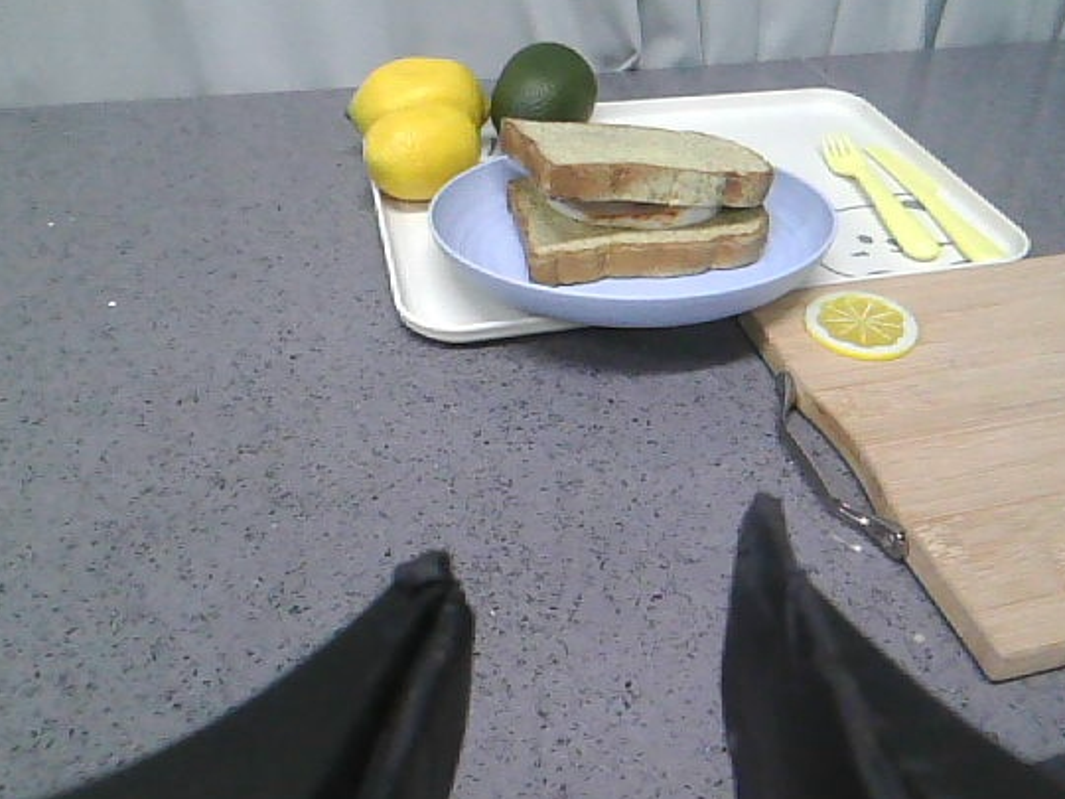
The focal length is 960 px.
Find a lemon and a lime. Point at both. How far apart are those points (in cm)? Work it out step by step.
Lemon: at (862, 324), depth ≈ 49.3 cm
Lime: at (547, 83), depth ≈ 63.1 cm
Offset in the image plane ≈ 23.9 cm
Depth offset = 63.1 − 49.3 = 13.8 cm
Straight-line distance = √(offset in the image plane² + depth offset²) = √(23.9² + 13.8²) = 27.6 cm
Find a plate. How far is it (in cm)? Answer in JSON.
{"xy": [472, 225], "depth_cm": 55.6}
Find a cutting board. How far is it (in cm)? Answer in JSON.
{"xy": [1052, 446], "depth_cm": 43.0}
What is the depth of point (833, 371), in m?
0.467
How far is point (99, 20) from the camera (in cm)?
67.4
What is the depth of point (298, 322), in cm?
50.9
